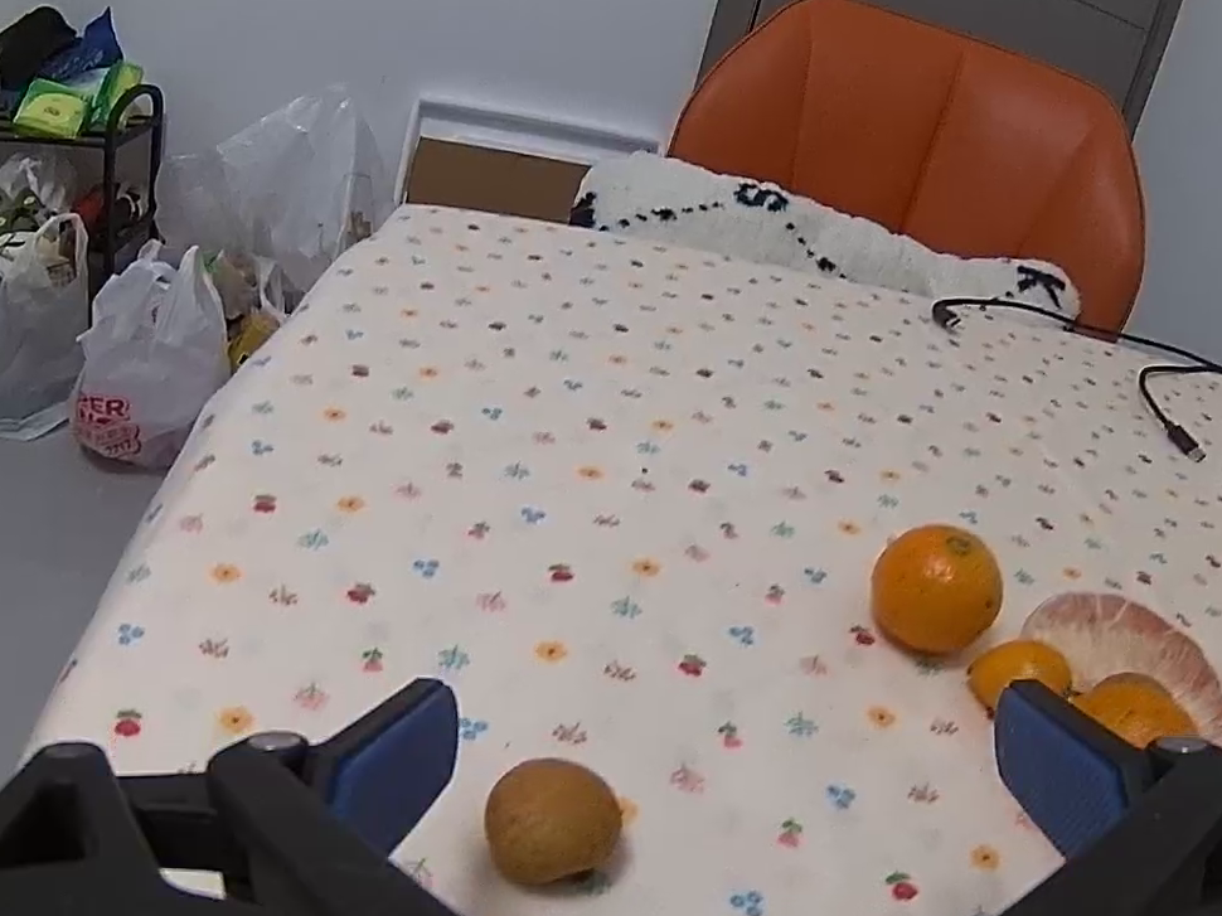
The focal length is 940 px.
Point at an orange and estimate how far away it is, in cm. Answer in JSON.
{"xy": [940, 591], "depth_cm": 25.8}
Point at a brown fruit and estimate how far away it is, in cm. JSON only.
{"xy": [548, 818], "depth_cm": 16.8}
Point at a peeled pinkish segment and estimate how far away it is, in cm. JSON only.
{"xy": [1107, 636], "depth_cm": 27.6}
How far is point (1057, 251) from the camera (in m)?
0.868
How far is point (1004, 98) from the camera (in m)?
0.891
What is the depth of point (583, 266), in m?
0.460
